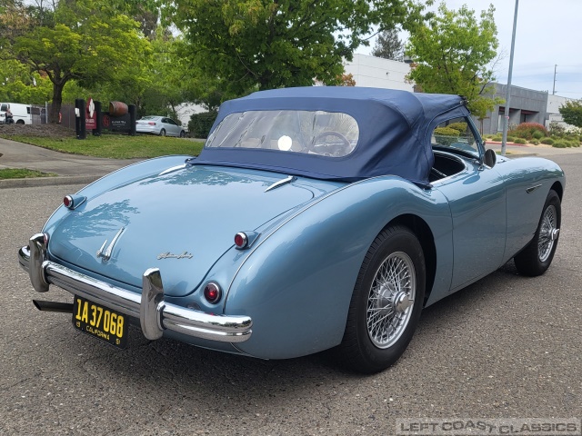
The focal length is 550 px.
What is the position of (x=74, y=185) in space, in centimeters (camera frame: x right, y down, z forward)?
(-405, -60, 1036)

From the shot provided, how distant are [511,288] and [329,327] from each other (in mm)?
2492

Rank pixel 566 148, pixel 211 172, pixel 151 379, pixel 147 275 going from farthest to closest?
pixel 566 148 → pixel 211 172 → pixel 151 379 → pixel 147 275

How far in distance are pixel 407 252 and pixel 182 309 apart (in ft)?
4.06

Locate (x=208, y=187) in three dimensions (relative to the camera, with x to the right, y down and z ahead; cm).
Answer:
(-45, -17, 305)

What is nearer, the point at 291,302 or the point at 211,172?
the point at 291,302

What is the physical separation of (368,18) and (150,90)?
2170cm

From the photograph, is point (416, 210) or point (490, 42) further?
point (490, 42)

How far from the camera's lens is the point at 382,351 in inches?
111

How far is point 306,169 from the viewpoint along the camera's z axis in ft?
10.4

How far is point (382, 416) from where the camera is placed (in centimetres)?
243

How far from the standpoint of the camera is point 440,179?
3518 mm

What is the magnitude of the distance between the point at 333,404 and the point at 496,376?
36.6 inches

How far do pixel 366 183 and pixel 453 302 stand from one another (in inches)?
65.9

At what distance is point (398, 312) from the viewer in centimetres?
292

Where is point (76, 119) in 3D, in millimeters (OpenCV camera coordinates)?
(-7812, -3599, 20234)

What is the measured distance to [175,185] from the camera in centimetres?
316

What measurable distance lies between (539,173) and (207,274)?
3124 millimetres

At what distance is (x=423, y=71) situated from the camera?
25844 mm

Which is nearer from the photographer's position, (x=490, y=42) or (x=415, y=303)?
(x=415, y=303)

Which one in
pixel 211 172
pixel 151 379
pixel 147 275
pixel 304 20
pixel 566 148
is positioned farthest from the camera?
pixel 566 148

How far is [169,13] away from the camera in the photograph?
15.2m

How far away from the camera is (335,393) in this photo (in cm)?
263
